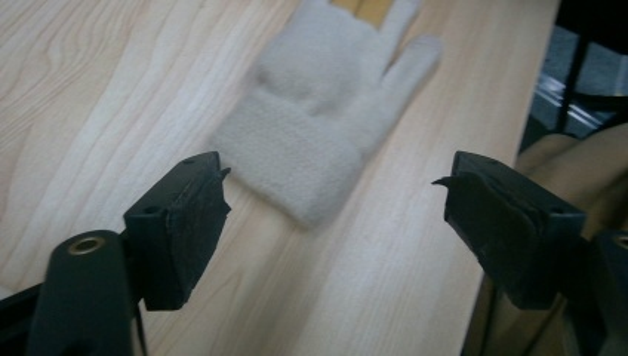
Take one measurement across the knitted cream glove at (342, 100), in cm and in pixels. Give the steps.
Real size ≈ 8.7 cm
Opposite edges: (265, 49), (388, 131)
Apparent size = sqrt((388 - 265)^2 + (131 - 49)^2) = 148 px
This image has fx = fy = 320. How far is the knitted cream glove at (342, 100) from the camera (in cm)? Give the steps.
Distance from the camera = focal length * real size / apparent size = 320 * 8.7 / 148 = 18.8 cm
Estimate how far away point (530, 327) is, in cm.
19.9
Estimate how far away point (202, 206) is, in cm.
8.6
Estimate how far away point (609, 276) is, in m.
0.059
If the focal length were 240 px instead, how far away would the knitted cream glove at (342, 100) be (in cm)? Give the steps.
Distance from the camera = focal length * real size / apparent size = 240 * 8.7 / 148 = 14.1 cm
